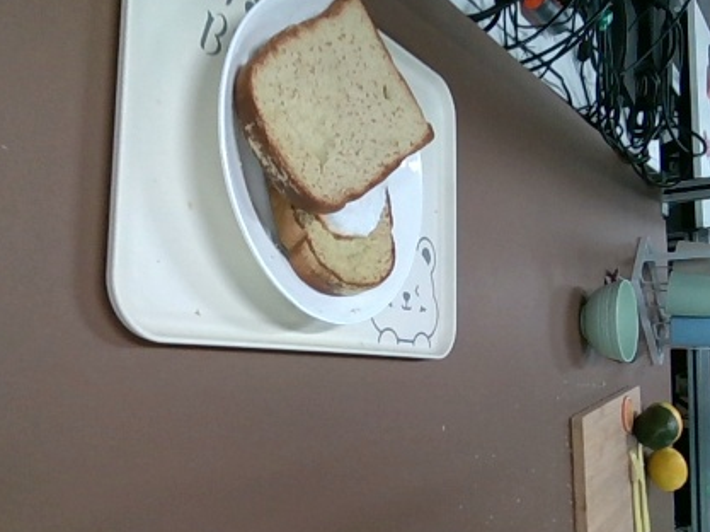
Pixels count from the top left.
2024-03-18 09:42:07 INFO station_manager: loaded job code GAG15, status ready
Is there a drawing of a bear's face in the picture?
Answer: Yes, a simple line drawing of a bear can be seen.
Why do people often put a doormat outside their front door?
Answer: It lets people wipe dirt and water off their shoes before they go inside.
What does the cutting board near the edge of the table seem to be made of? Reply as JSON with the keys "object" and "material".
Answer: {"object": "cutting board", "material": "wood"}
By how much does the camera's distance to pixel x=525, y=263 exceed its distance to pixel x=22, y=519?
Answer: Approximately 54.4 cm
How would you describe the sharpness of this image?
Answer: Slightly soft and grainy
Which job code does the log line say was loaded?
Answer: GAG15
